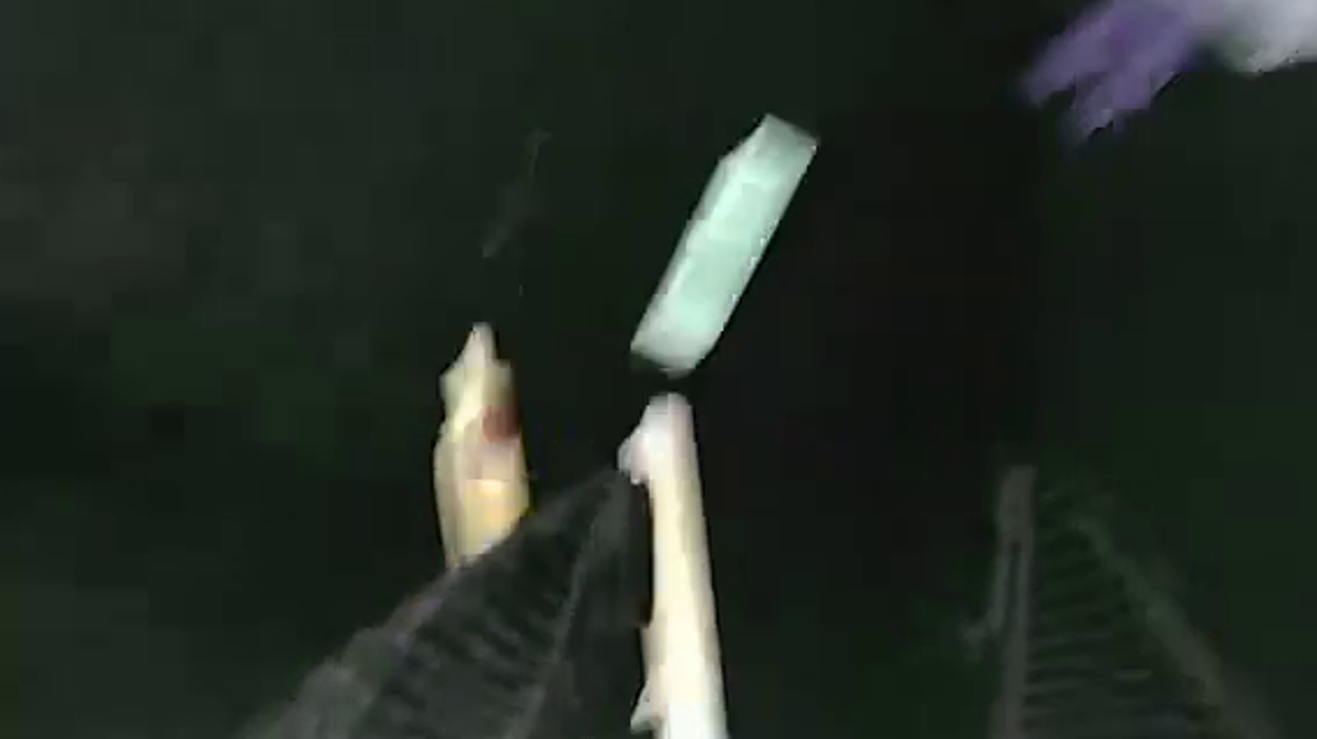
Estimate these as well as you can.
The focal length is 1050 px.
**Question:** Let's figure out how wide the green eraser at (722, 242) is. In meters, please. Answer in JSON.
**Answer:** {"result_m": 0.021}

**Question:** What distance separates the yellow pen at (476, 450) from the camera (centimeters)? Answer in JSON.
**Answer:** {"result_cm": 23.9}

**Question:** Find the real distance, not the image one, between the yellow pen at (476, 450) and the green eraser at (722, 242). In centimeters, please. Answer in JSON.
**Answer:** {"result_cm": 7.7}

